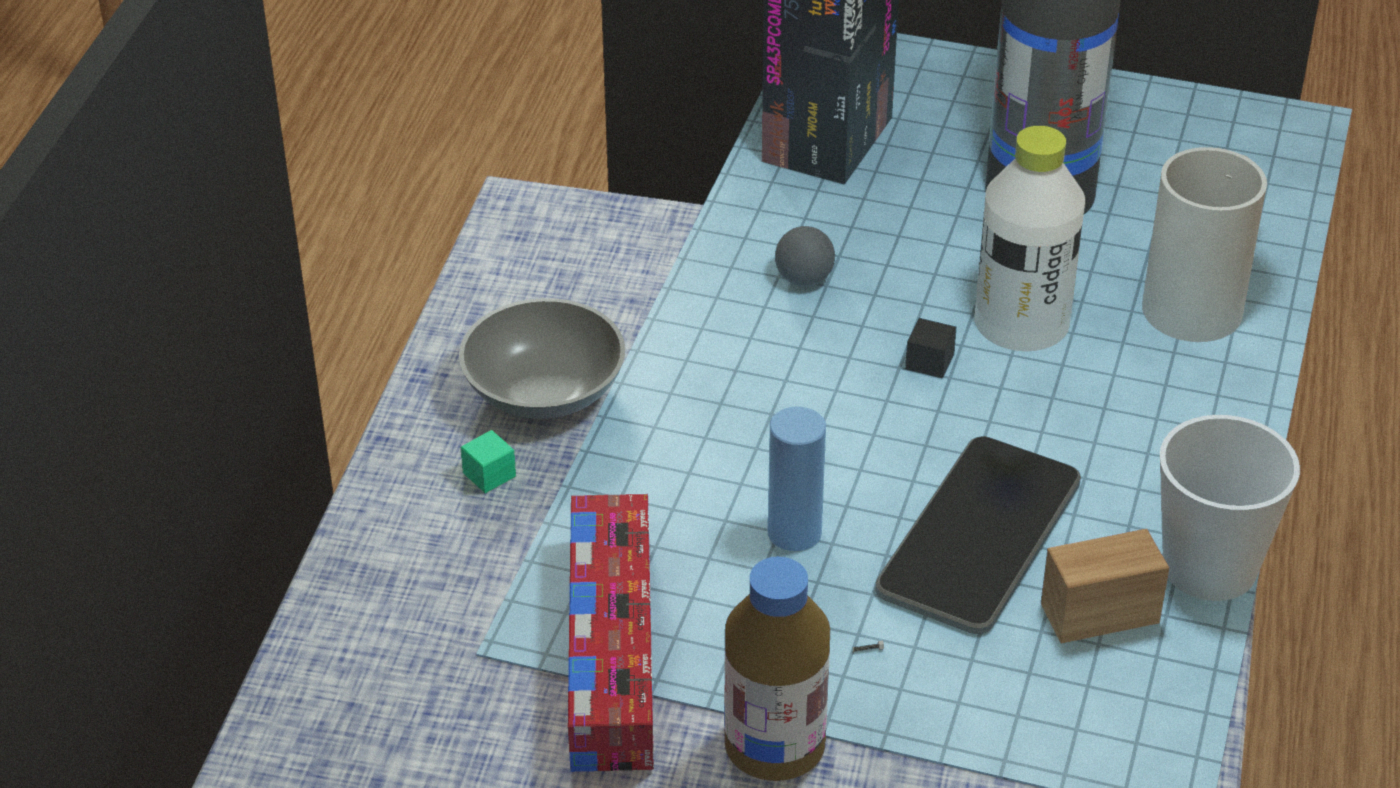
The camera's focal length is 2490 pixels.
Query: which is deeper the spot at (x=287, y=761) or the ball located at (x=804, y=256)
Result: The ball located at (x=804, y=256).
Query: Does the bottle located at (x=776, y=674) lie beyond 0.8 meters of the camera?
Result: Yes.
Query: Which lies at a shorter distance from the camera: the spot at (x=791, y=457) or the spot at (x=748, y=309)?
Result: The spot at (x=791, y=457).
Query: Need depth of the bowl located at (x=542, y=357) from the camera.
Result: Approx. 1.59 meters.
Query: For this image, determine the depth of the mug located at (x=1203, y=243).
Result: Approx. 1.55 meters.
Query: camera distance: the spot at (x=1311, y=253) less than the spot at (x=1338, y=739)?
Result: Yes.
